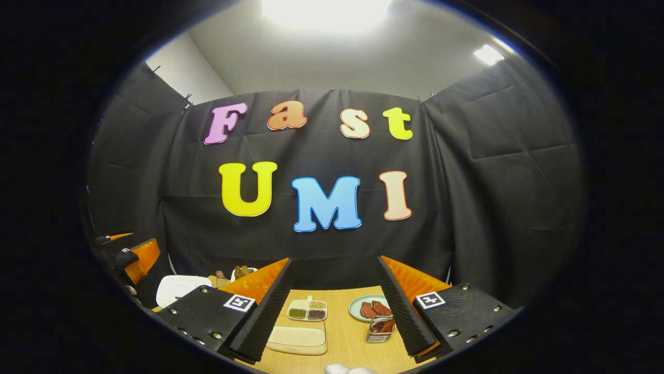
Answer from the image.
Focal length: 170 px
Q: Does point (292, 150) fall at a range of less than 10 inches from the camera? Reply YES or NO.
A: NO.
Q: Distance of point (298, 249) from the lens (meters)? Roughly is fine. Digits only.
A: 0.77
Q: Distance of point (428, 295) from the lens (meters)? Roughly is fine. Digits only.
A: 0.06
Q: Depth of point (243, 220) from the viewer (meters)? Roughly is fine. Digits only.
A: 0.75
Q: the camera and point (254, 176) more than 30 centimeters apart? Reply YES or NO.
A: YES.
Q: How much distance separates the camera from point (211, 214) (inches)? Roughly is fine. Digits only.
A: 28
